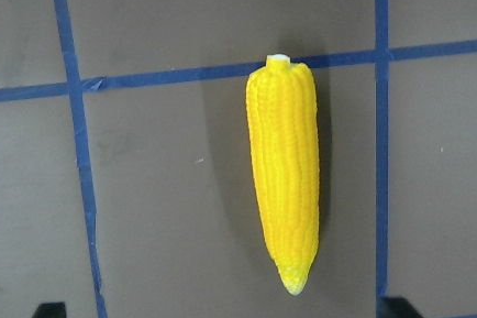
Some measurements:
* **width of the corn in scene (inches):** 1.8
